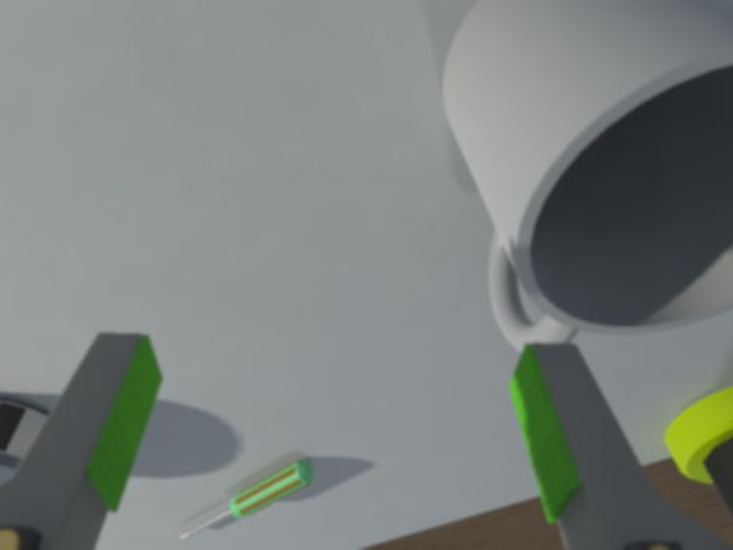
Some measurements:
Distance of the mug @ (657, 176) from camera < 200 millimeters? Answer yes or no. yes
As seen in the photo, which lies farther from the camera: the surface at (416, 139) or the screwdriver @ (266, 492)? The screwdriver @ (266, 492).
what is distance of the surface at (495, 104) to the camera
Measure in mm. About 123 millimeters.
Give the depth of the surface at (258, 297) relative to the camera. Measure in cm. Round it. Around 23 centimeters.
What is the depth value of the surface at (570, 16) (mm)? 115 millimeters or so.
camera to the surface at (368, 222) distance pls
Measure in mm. The camera is 204 millimeters from the surface at (368, 222).
